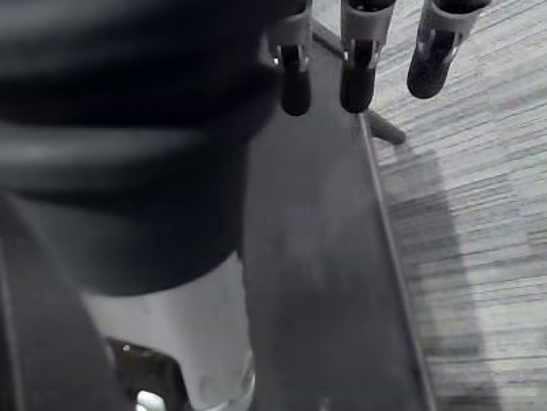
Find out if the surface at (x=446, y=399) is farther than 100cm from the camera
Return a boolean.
false

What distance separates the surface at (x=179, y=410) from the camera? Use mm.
76

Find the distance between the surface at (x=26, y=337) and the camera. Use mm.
133

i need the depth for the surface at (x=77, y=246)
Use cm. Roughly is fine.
6

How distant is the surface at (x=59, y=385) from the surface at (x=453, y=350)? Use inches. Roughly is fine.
23

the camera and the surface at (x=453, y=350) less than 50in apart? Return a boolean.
true

